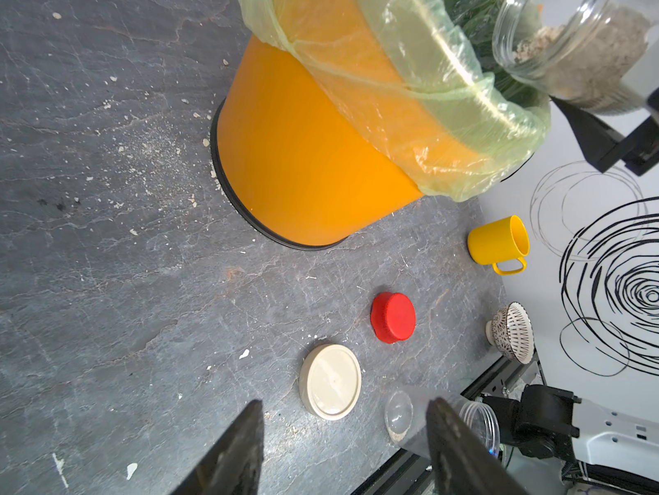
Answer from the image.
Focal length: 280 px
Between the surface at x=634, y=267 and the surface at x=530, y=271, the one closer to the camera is the surface at x=634, y=267.
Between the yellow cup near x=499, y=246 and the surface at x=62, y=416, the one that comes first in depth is the surface at x=62, y=416.
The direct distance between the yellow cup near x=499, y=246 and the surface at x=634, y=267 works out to 0.267 meters.
